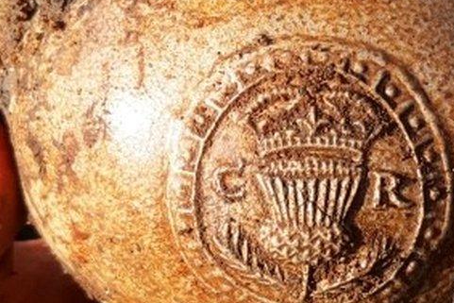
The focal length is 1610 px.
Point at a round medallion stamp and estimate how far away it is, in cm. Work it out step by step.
Location: (309, 176)
Edge pixels: (167, 198), (445, 156)
Span in pixels = √((445 − 167)² + (198 − 156)²) = 281 px
Actual span ≈ 5.4 cm
Distance from the camera = focal length × actual span ÷ span in pixels = 1610 × 5.4 ÷ 281 = 30.9 cm
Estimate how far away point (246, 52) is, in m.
0.308
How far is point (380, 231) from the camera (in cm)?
31.2
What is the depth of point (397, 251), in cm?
31.4
